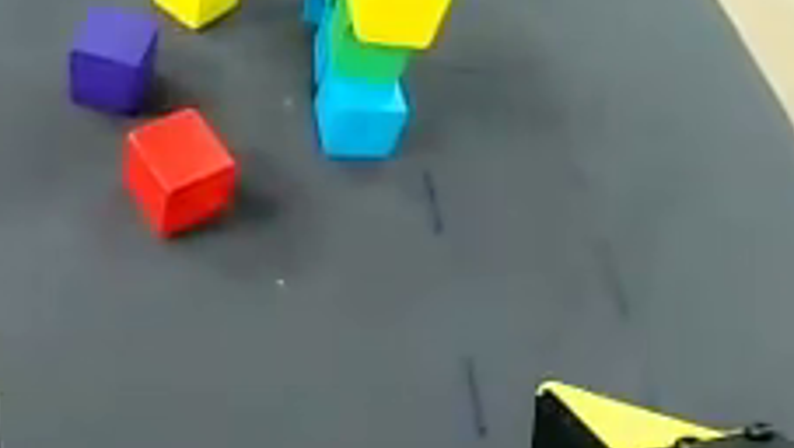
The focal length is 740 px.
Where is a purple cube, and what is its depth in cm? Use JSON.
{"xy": [110, 64], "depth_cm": 28.9}
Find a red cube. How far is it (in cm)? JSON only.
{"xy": [180, 169], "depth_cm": 26.1}
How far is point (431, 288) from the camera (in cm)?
28.4
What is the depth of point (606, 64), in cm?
41.2
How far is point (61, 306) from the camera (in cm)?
24.7
